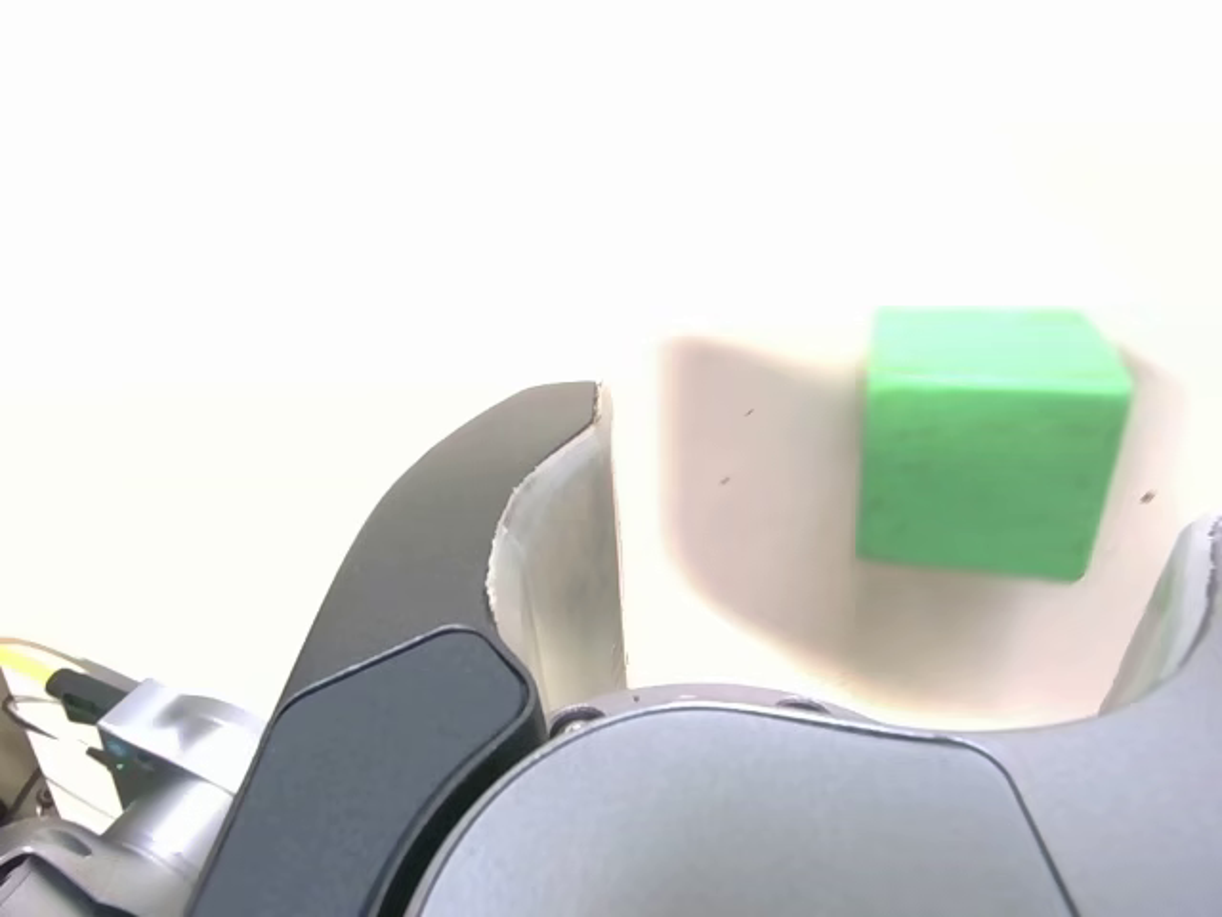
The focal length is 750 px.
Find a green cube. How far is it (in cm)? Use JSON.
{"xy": [995, 409], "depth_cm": 12.3}
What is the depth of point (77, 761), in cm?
43.5
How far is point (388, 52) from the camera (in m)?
0.17
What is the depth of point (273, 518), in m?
0.26
